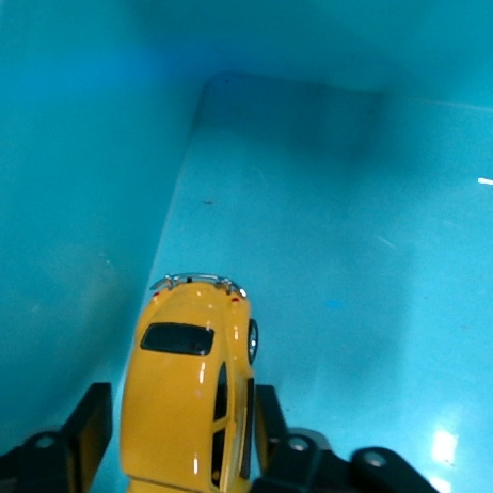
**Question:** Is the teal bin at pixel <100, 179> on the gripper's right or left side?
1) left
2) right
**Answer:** 1

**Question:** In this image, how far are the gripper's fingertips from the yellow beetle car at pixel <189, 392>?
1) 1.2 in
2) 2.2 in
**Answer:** 1

